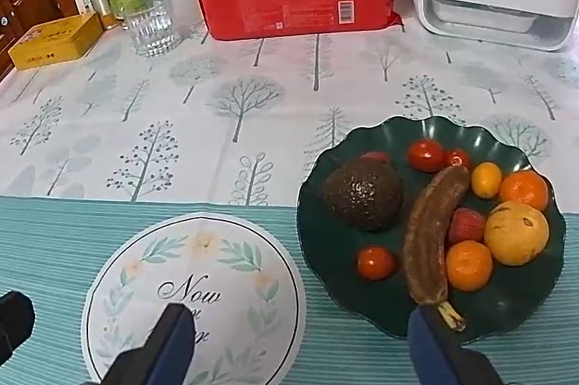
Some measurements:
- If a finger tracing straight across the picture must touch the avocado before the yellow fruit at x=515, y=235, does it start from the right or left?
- Left
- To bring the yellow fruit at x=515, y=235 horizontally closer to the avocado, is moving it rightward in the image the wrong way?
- Yes
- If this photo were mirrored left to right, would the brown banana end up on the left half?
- Yes
